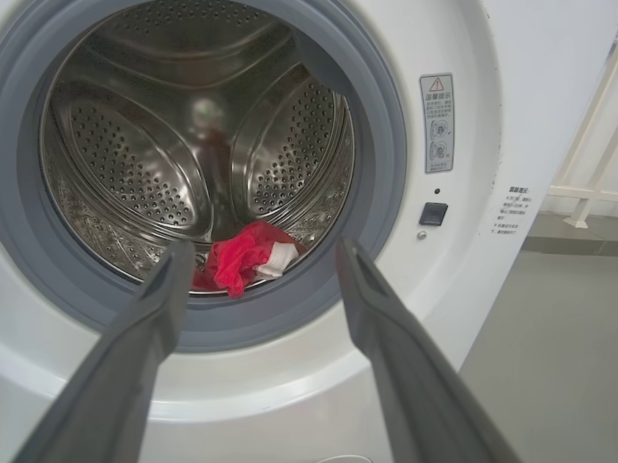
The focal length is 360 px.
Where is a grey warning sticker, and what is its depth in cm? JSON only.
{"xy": [434, 83], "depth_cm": 27.9}
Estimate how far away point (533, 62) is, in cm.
26.4
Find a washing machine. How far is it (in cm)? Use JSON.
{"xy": [108, 95], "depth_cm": 59.5}
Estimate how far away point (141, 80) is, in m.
0.58
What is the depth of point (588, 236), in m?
1.49
